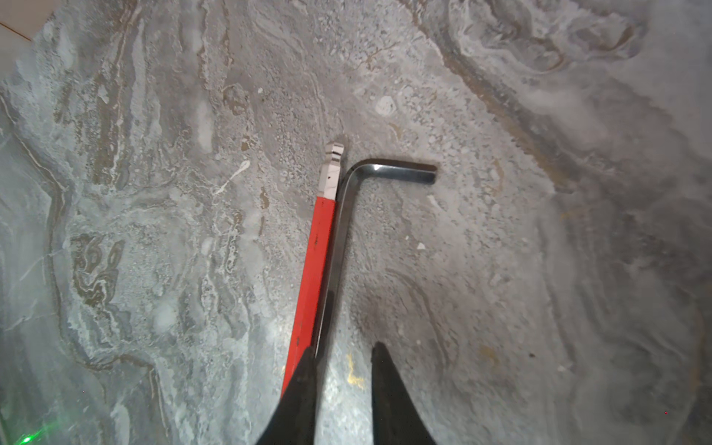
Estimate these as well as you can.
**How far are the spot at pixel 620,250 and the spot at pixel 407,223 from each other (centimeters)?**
9

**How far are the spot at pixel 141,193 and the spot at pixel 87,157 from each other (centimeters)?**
6

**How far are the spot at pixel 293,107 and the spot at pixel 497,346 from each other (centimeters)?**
15

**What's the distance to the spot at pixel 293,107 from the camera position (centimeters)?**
15

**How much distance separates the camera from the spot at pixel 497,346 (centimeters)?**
11

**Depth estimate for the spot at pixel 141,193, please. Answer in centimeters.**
17

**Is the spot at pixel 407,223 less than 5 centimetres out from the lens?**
Nope

